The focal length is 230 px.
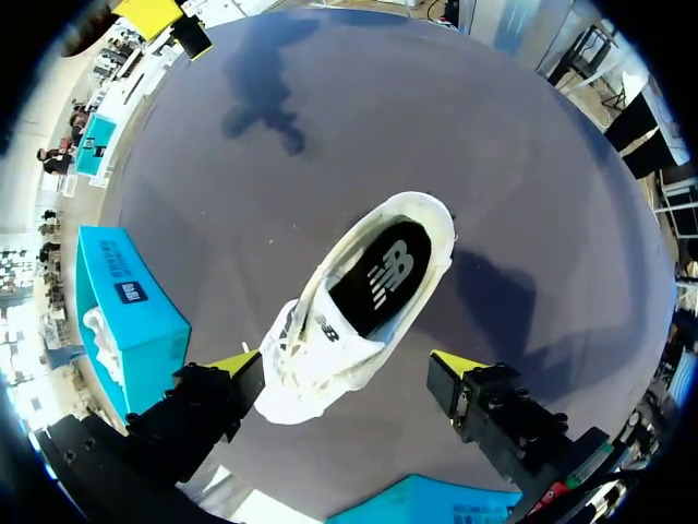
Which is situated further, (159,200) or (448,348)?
(159,200)

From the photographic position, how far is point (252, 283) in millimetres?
270

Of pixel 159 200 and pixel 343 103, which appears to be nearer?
pixel 343 103

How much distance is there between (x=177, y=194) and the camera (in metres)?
0.302

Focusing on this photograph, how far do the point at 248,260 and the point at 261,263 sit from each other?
2.1cm

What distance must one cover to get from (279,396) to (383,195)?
229 millimetres

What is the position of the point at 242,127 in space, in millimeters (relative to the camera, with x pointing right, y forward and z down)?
(-154, 269, -207)

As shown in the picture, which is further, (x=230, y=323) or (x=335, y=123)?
(x=230, y=323)

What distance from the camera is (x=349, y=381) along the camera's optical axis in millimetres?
134

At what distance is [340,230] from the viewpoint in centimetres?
24.4

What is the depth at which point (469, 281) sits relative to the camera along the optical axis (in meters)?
0.217

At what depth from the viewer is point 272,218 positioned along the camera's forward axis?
0.261m

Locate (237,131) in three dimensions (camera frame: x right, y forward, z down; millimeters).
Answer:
(-164, 272, -202)

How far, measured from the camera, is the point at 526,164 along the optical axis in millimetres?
194

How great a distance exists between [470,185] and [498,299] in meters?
0.128

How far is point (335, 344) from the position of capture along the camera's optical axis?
0.134 m

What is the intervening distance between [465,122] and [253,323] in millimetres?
361
